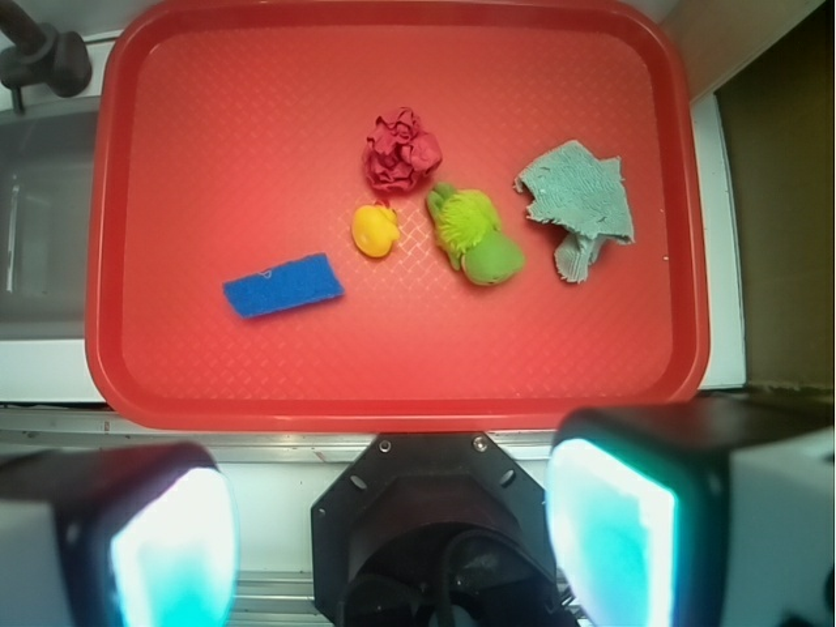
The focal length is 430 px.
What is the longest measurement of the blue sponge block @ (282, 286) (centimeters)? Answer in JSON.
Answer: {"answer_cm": 7.2}
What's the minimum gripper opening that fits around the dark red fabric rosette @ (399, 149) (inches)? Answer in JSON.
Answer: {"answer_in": 2.0}
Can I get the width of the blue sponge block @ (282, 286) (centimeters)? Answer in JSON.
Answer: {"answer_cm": 2.8}
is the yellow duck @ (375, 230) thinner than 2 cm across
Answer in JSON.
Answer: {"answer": false}
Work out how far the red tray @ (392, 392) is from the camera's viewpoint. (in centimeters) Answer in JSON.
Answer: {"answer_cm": 28.9}
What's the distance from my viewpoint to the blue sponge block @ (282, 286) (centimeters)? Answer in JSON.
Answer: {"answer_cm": 27.7}
